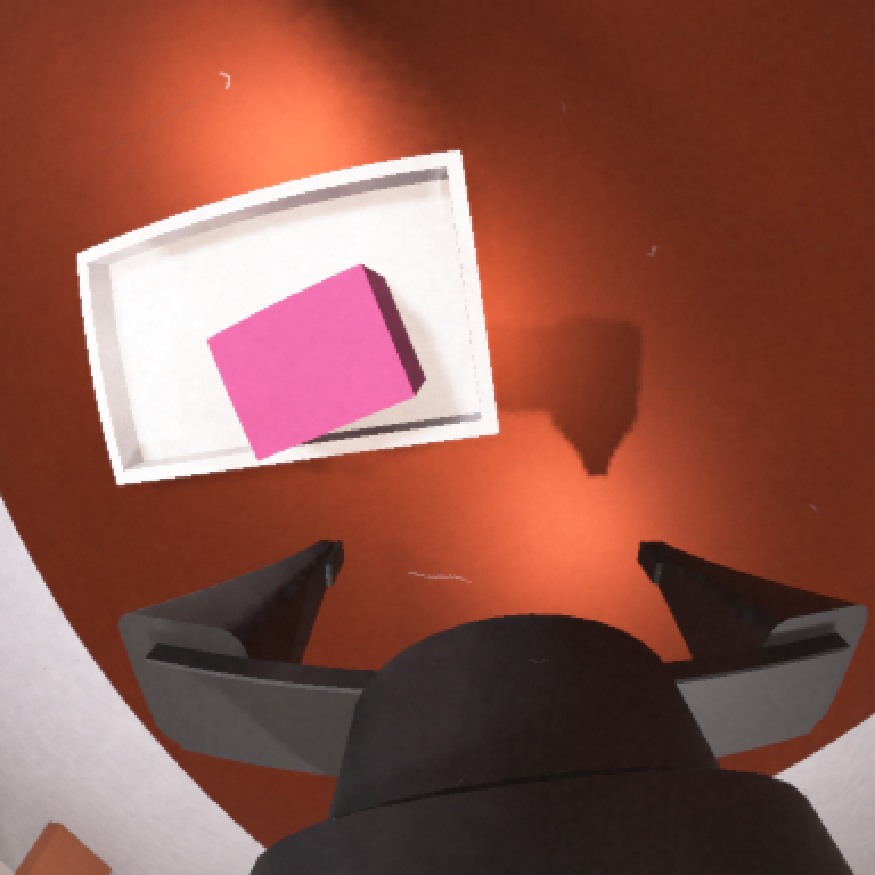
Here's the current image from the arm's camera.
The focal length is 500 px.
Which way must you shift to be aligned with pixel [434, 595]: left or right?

left

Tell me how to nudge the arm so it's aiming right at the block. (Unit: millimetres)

left 46, up 57

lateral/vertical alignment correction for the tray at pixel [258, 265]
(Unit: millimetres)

left 80, up 89

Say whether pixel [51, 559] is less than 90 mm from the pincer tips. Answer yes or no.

No

